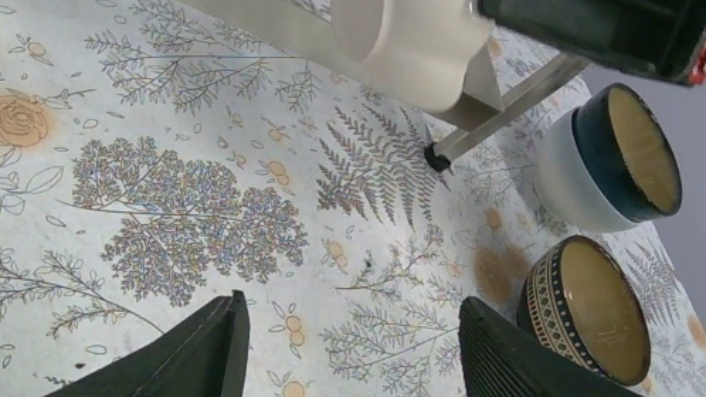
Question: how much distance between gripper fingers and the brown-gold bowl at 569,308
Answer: roughly 11.8 in

